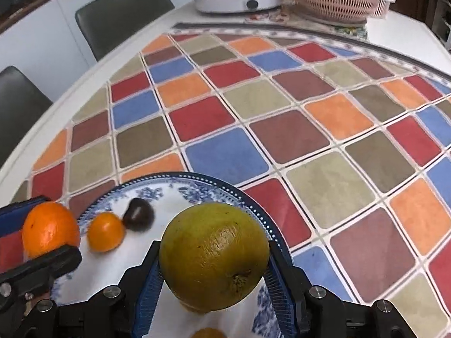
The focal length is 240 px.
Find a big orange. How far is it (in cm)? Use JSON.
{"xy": [50, 227], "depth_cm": 10.7}
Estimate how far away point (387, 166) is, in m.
0.204
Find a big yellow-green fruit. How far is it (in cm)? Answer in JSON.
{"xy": [213, 253], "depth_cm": 9.0}
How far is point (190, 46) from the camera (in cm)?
41.0
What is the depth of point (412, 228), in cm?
16.4
